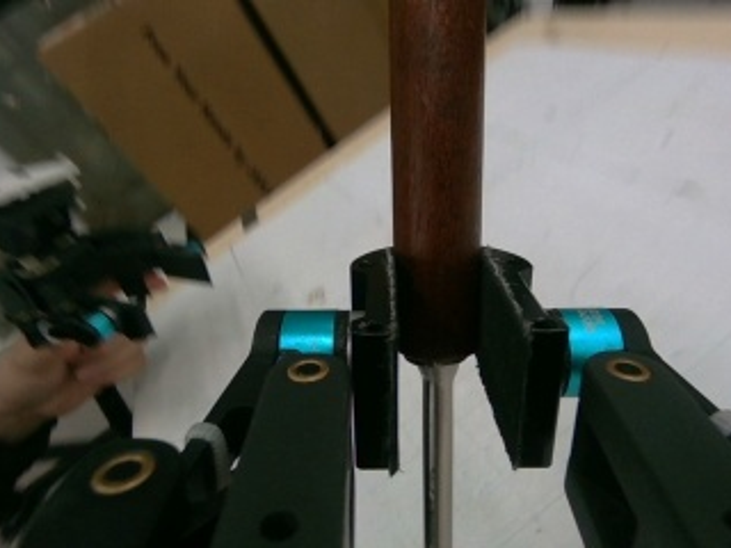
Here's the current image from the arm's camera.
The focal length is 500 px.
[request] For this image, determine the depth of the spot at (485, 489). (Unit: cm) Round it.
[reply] 21 cm
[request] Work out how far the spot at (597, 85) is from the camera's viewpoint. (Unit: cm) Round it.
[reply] 40 cm
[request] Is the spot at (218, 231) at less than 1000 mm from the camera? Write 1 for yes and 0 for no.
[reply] 0
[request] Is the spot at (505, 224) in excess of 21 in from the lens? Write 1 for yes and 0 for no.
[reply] 0
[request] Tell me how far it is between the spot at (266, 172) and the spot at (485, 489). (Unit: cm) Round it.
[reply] 190 cm
